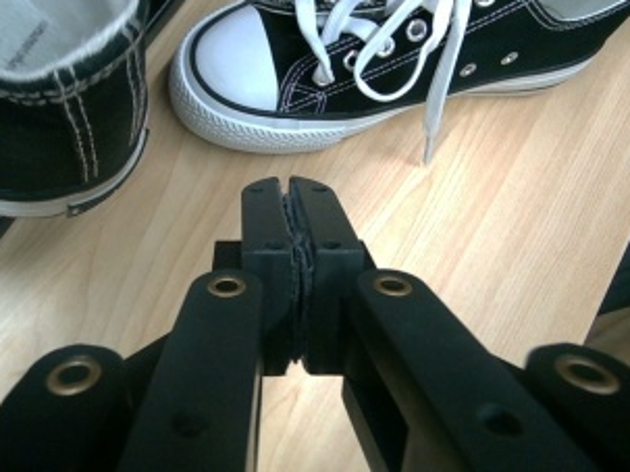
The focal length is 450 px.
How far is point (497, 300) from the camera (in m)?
0.253
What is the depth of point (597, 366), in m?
0.059
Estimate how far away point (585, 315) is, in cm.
25.5
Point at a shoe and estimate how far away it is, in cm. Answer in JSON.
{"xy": [310, 61], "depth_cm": 21.7}
